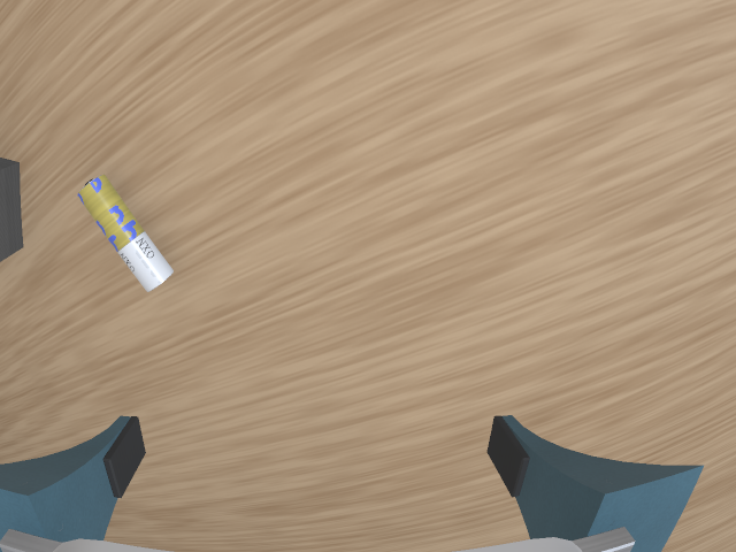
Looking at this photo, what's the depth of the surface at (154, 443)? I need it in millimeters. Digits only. 228
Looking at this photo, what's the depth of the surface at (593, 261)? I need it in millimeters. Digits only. 159
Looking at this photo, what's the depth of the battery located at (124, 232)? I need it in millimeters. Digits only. 155
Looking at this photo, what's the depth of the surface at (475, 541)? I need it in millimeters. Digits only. 246
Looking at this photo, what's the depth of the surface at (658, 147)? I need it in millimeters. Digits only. 138
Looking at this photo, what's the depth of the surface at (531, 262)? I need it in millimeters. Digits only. 162
